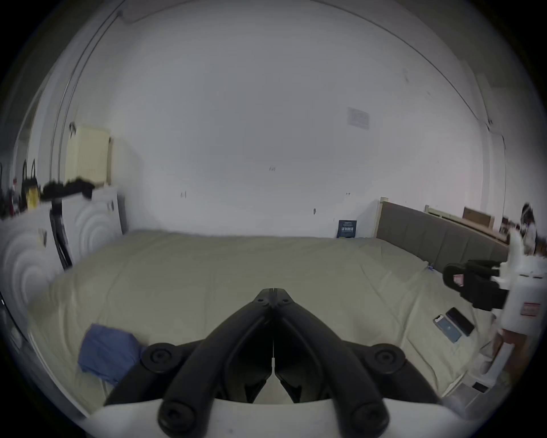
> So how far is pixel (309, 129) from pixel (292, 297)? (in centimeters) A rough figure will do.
108
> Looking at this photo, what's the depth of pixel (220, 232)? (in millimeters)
1145
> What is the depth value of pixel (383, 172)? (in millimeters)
1174
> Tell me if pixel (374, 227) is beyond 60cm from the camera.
Yes.
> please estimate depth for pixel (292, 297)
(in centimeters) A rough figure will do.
54
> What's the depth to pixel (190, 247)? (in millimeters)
912
